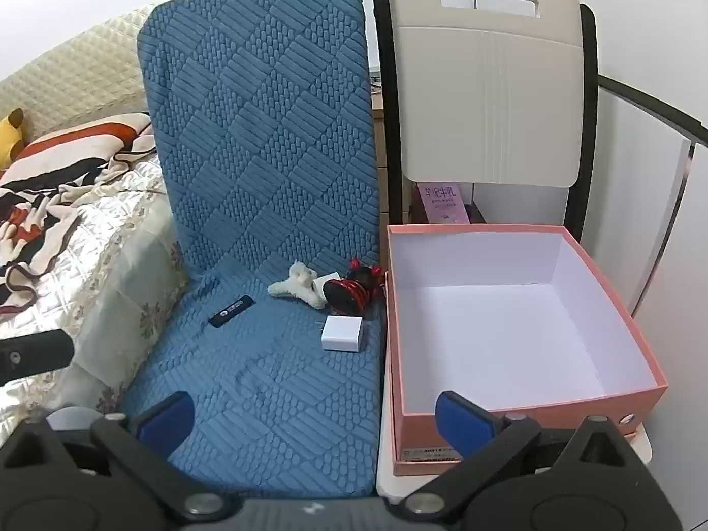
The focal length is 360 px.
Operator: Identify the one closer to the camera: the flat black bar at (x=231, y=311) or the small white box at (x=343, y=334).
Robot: The small white box
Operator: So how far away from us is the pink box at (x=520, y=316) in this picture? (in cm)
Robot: 51.5 centimeters
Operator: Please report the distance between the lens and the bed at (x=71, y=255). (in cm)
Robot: 53.2 centimeters
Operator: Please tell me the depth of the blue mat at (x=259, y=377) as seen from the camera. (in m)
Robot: 0.503 meters
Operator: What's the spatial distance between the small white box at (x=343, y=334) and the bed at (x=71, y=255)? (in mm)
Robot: 485 millimeters
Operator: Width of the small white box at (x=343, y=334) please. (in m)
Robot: 0.056 meters
